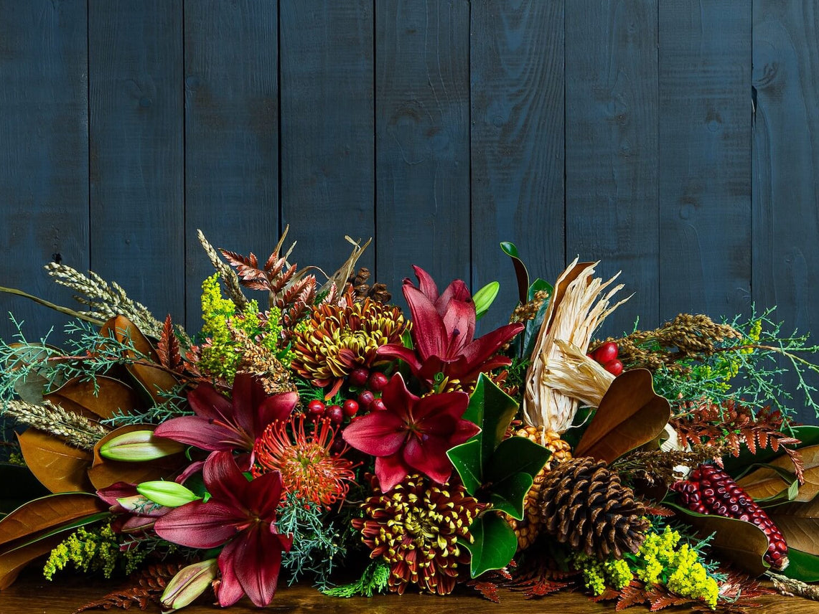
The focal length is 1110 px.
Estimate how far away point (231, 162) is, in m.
1.435
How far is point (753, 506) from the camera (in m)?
0.994
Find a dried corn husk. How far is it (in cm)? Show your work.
Position in the image: (568, 348)
Endpoints: (546, 428), (593, 264)
Span in the image = √((593 - 546)² + (428 - 264)²) = 171 px
Actual span ≈ 15.8 cm
Distance = focal length × actual span / span in the image = 1110 × 15.8 / 171 = 102.6 cm
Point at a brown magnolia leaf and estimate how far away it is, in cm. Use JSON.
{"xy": [26, 525], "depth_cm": 97.0}
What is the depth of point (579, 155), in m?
1.434
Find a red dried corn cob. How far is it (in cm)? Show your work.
Position in the image: (730, 505)
Endpoints: (689, 475), (787, 550)
Span in the image = √((787 - 689)² + (550 - 475)²) = 123 px
Actual span ≈ 11.0 cm
Distance = focal length × actual span / span in the image = 1110 × 11.0 / 123 = 99.3 cm
